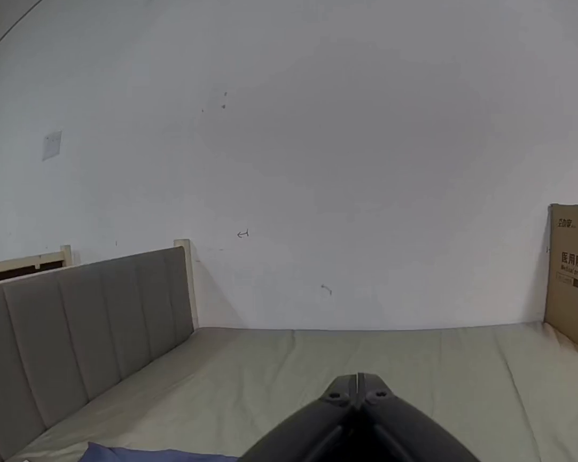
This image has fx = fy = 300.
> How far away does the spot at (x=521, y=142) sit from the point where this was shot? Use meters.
Roughly 0.925 meters.
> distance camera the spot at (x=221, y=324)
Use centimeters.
Maybe 127.4 centimeters.
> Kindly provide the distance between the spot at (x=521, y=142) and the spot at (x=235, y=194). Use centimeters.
Around 117.5 centimeters.
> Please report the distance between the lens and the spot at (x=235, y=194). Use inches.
I'd say 48.6 inches.
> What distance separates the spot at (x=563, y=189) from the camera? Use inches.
Somewhere near 34.6 inches.
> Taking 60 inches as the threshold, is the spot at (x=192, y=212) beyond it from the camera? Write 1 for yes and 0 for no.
0
